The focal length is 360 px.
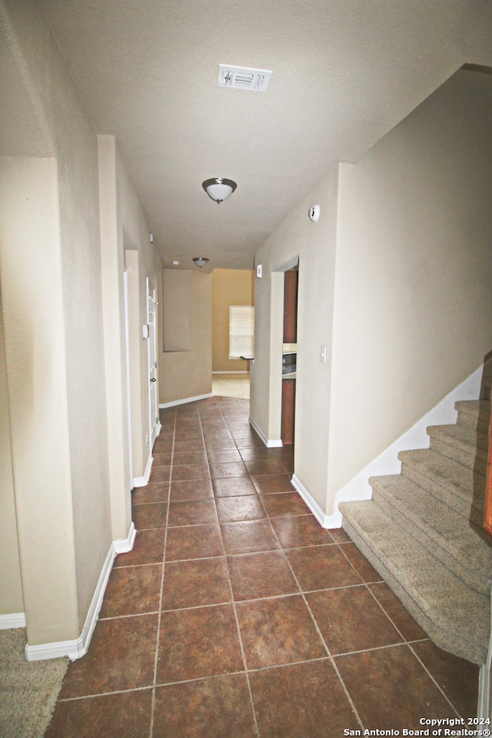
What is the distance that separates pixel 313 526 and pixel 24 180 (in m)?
2.72

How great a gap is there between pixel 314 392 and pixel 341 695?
186 centimetres

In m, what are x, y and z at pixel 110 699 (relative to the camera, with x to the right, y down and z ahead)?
(-0.55, 1.34, 1.46)

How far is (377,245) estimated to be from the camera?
8.29ft

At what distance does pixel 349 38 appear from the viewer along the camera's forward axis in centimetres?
135

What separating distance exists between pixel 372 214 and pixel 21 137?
2.08 m

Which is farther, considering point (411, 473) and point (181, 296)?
point (181, 296)

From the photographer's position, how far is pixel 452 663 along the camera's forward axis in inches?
64.1

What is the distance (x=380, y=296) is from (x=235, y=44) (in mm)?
1728

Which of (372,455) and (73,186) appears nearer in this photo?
(73,186)

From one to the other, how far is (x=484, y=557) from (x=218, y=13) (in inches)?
105

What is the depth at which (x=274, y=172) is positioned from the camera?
2564 millimetres

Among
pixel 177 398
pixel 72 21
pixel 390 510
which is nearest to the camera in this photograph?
pixel 72 21

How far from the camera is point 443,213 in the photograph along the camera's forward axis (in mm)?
2662

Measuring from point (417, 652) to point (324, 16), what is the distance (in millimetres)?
2654

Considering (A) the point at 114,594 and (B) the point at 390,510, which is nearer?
(A) the point at 114,594

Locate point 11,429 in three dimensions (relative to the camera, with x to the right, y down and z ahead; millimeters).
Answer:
(-947, 244, 1450)

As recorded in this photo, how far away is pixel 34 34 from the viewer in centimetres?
117

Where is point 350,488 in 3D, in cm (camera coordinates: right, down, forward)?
(79, 91, 273)

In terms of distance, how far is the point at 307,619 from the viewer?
1871 millimetres

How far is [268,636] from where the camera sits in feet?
5.80

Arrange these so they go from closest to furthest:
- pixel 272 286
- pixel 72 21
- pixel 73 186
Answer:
pixel 72 21
pixel 73 186
pixel 272 286

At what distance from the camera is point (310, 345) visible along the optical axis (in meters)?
3.00
